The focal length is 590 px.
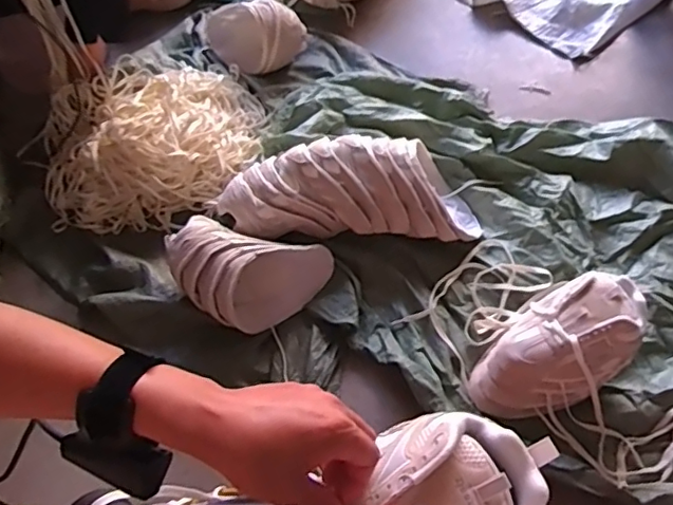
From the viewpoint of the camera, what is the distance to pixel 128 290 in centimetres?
108.7

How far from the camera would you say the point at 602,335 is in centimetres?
86.1

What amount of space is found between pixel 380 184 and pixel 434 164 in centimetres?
17.1

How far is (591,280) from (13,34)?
1.227 meters

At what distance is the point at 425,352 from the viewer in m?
0.994

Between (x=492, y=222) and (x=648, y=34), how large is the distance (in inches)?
25.87

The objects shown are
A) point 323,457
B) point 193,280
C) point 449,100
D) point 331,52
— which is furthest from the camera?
point 331,52

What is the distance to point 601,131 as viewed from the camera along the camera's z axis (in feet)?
3.904

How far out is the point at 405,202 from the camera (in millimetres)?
1052

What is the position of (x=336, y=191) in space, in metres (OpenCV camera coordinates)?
(0.000, -0.108, 1.054)

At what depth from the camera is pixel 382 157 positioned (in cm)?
105.1

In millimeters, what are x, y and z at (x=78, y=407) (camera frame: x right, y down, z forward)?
(-165, 99, 378)

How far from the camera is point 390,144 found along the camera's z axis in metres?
1.067

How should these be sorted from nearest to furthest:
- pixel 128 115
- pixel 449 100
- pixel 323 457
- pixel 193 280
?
1. pixel 323 457
2. pixel 193 280
3. pixel 128 115
4. pixel 449 100

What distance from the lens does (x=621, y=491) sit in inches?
33.41

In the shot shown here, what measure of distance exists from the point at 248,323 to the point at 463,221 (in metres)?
0.446

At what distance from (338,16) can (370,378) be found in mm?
930

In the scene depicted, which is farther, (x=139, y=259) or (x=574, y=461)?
(x=139, y=259)

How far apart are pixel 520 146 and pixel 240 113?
23.42 inches

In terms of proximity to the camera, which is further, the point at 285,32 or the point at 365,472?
the point at 285,32

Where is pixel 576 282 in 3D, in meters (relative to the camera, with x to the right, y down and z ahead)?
(0.376, 0.047, 0.928)

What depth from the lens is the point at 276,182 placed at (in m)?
1.062

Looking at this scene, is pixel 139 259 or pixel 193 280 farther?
pixel 139 259
